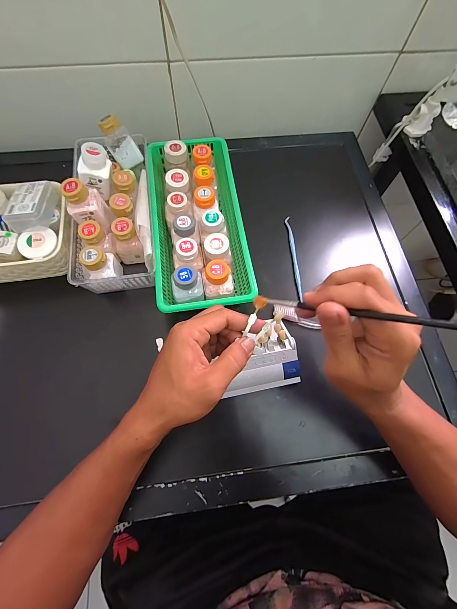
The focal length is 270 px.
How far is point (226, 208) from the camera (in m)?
0.380
